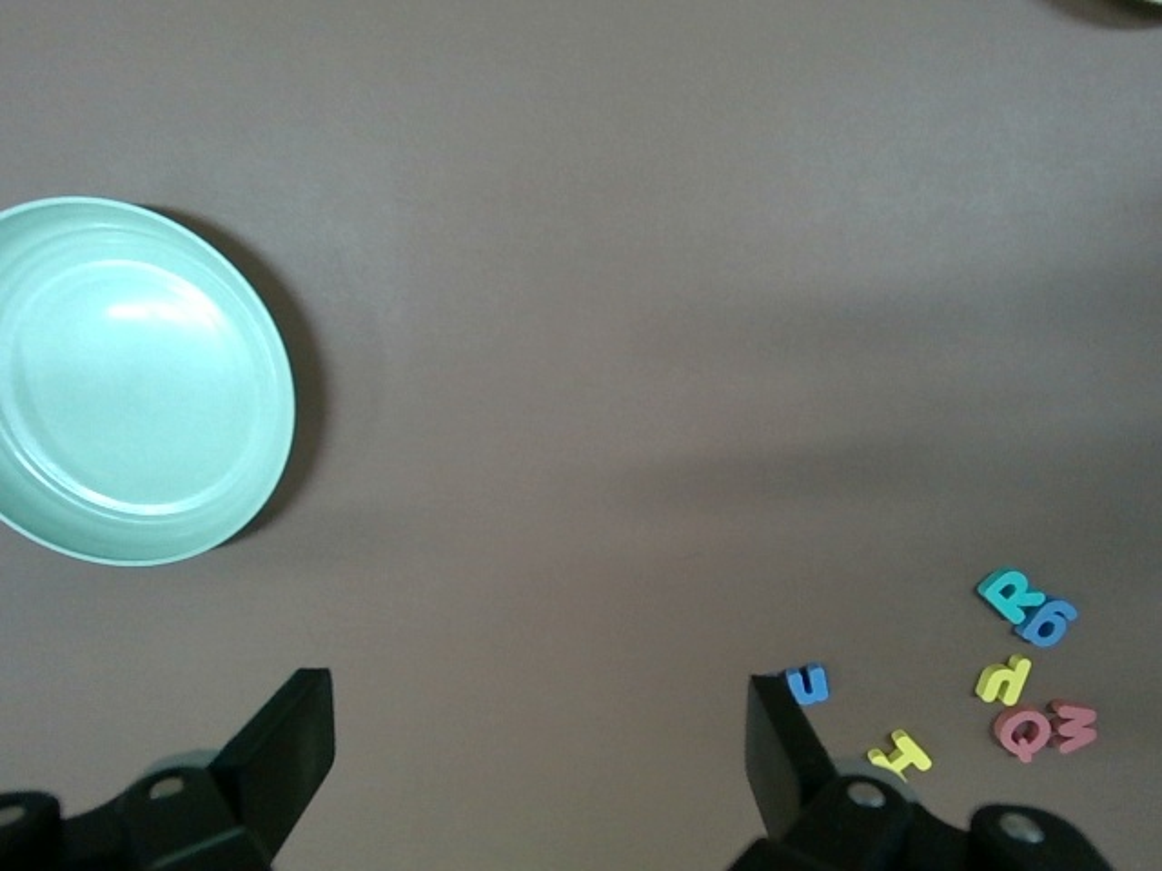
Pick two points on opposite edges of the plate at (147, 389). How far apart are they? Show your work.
Actual size: about 19.6 cm
Edge pixels: (147, 209), (147, 565)
Apparent size = 565 - 209 = 356 px
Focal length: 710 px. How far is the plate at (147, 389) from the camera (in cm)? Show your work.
Distance = focal length * actual size / apparent size = 710 * 19.6 / 356 = 39.1 cm
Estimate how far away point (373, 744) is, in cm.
45.4
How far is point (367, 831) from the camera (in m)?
0.469
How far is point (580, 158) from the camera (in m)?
0.375
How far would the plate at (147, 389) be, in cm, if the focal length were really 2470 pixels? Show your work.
Distance = focal length * actual size / apparent size = 2470 * 19.6 / 356 = 136.0 cm
